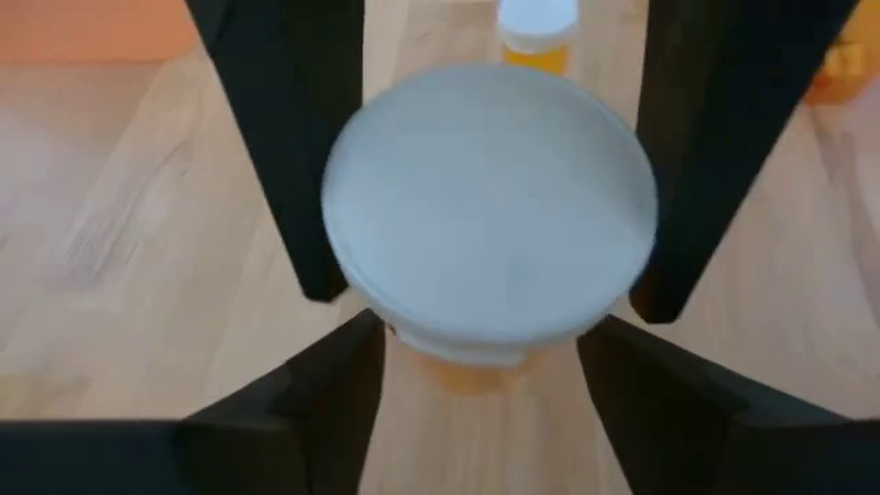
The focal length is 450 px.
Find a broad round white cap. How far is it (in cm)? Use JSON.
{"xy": [490, 198], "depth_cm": 5.8}
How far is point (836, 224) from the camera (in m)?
0.165
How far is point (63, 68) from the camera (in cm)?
26.4
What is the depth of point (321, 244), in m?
0.066
